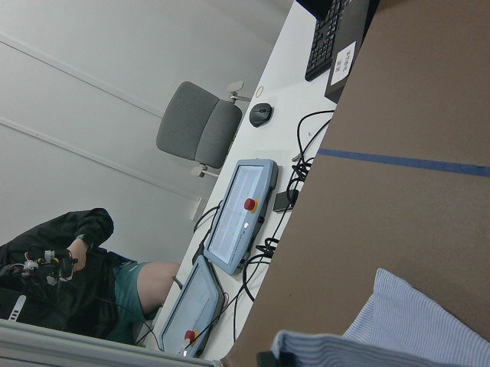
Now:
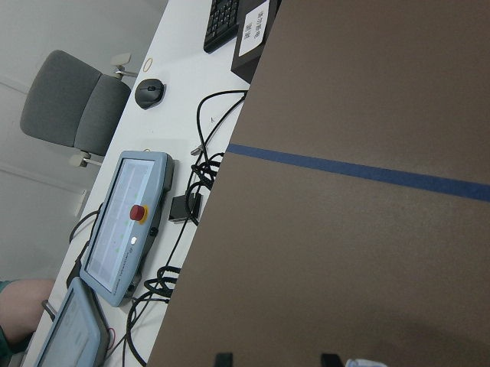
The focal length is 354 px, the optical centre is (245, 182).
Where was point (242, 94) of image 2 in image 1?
[332, 113]
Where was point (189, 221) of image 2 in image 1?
[287, 211]
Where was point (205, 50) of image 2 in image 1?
[306, 79]
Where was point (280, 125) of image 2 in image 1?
[354, 134]
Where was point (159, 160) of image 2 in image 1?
[267, 166]
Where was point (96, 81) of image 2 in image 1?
[214, 105]
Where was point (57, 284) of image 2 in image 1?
[183, 265]
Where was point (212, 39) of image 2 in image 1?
[312, 70]
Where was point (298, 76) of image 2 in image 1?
[368, 99]
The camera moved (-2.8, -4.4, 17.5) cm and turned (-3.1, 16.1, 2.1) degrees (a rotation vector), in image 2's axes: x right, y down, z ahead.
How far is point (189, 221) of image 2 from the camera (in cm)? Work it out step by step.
Match in image 1: (287, 211)
Lens distortion: small
Corrected for the turn = (287, 211) rotated by (3.1, -16.1, -2.1) degrees = (188, 192)
Disparity in y = 192 - 221 = -29 px
Pixels from centre = 192 - 182 = 10 px
Depth = (focal length × move down - pixels from centre × move ahead) / disparity = (354 × (-4.4) - 10 × 17.5) / (-29) = (-1557.6 - 175) / (-29) = -1732.6 / (-29) = 59.7 cm
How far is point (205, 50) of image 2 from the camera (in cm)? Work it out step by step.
Match in image 1: (306, 79)
Lens distortion: small
Corrected for the turn = (306, 79) rotated by (3.1, -16.1, -2.1) degrees = (202, 58)
Disparity in y = 58 - 50 = 8 px, too small to triangulate
Depth by eye ≈ 74.7 cm
